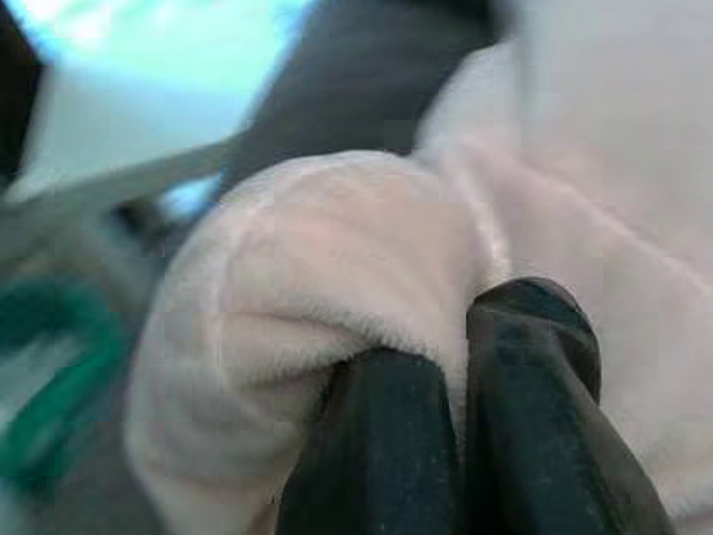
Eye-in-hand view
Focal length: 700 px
how far away is the surface at (187, 455) from the camera in this shot
(Unit: m) Number only. Answer: 0.08
Which object lies further away from the lens, the surface at (509, 453) or the surface at (93, 330)? Answer: surface at (93, 330)
How far back from the lens is the surface at (489, 496)? (Unit: m) Number only. Answer: 0.07
what is distance of the surface at (525, 432) to the camera
(Unit: m) Number only. Answer: 0.07
Tell which is farther away: the surface at (29, 362) or the surface at (221, 407). Answer: surface at (29, 362)
What distance is there between the surface at (187, 455) and the surface at (489, 496)? (Unit: m) Number only. Answer: 0.04
